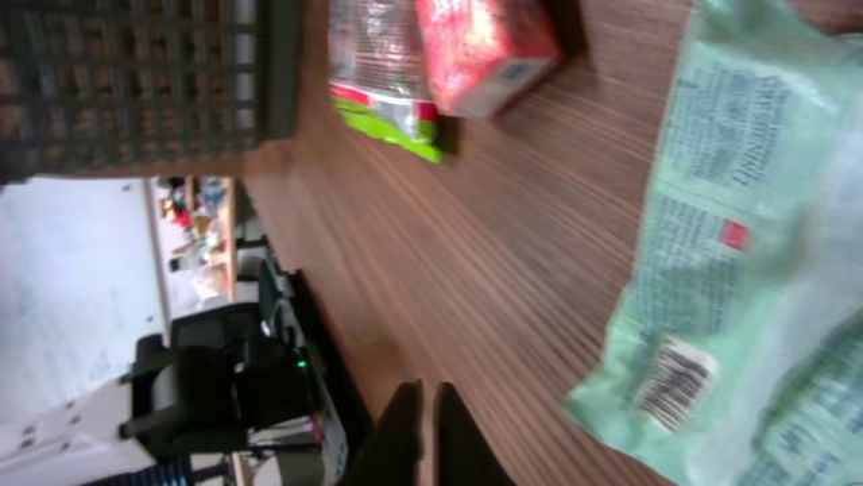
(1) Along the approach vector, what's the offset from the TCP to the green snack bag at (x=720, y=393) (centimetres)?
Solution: 0.8 centimetres in the pointing direction.
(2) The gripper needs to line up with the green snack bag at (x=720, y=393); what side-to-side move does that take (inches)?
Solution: For the green snack bag at (x=720, y=393): 2.8 inches to the right.
